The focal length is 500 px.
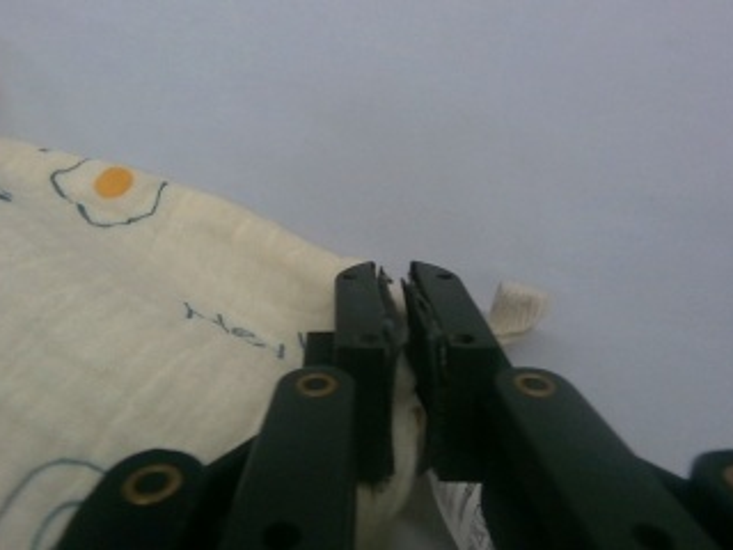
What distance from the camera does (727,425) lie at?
0.11 metres

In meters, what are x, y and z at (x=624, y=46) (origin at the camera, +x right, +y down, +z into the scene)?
(0.082, -0.072, 0.160)

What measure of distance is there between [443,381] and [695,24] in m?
0.16

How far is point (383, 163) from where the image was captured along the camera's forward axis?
0.14 metres

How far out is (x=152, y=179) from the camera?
0.12 m

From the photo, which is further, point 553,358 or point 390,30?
point 390,30

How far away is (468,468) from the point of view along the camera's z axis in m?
0.08

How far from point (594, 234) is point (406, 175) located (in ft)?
0.17

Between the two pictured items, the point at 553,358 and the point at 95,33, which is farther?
the point at 95,33

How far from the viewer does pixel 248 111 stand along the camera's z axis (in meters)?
0.15

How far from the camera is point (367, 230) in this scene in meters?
0.13

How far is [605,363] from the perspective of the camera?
11.4 centimetres

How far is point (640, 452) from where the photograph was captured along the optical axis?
10.6 centimetres

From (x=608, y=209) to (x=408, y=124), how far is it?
0.193 ft

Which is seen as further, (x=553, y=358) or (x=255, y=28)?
(x=255, y=28)

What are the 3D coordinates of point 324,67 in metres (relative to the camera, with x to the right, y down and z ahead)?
(-0.013, -0.065, 0.155)

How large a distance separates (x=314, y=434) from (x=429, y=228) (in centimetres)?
7.9
